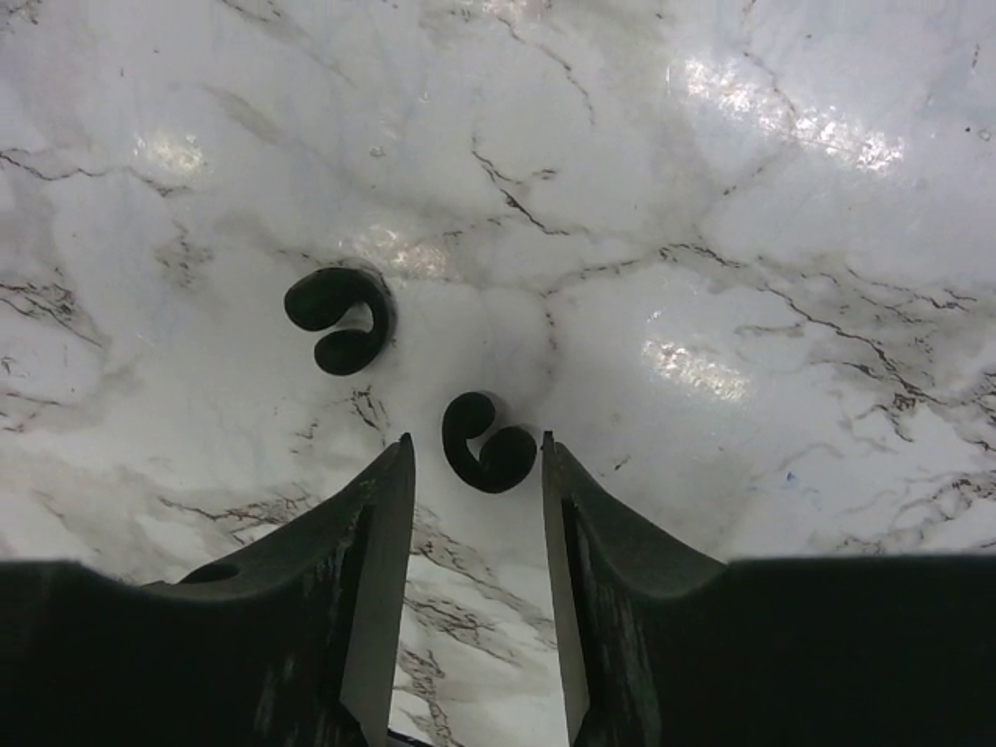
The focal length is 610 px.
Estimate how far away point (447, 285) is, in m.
0.15
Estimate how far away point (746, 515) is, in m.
0.17
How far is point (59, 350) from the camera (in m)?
0.17
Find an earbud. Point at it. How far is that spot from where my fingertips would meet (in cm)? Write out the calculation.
Where the fingertips would meet: at (477, 457), depth ~ 14.9 cm
Earbud: at (506, 459), depth ~ 16.1 cm
Forward = object depth - fingertip depth = 16.1 - 14.9 = 1.2 cm
Right of the fingertips ~ 0.7 cm
Down from the fingertips ~ 0.2 cm
Straight-line distance = sqrt(forward**2 + right**2 + down**2) = sqrt(1.2**2 + 0.7**2 + 0.2**2) = 1.4 cm
